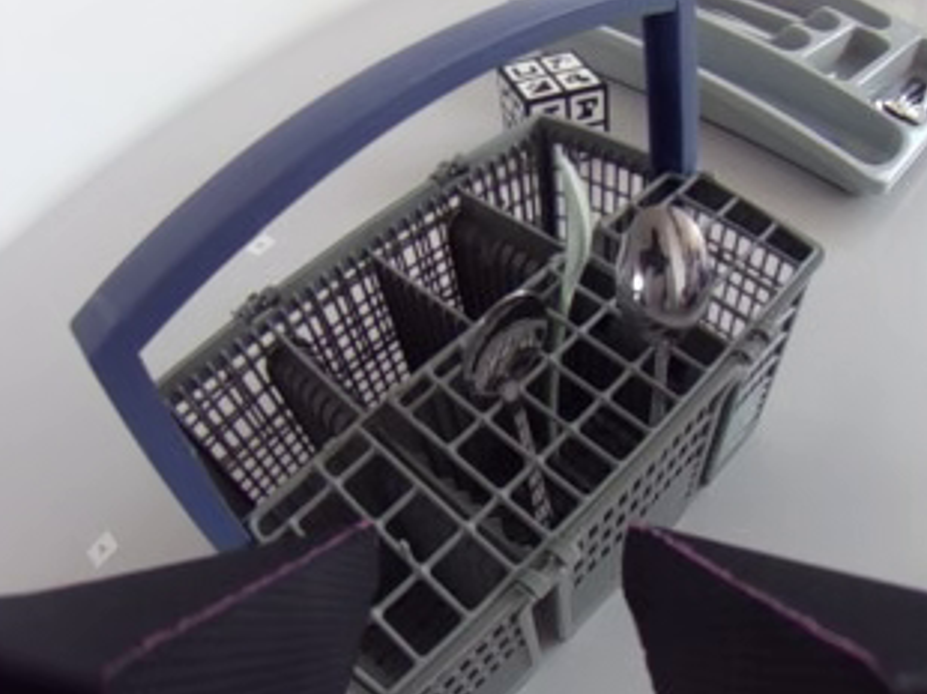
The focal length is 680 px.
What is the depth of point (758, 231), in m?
0.246
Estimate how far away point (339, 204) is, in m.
0.468
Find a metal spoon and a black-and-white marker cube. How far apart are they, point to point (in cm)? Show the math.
Metal spoon: pixel (665, 264), depth ~ 19.7 cm
Black-and-white marker cube: pixel (551, 88), depth ~ 42.4 cm
Gap across the image ~ 15.7 cm
Depth gap = 42.4 - 19.7 = 22.7 cm
Distance = sqrt(gap across the image**2 + depth gap**2) = sqrt(15.7**2 + 22.7**2) = 27.6 cm
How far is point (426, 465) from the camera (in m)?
0.203
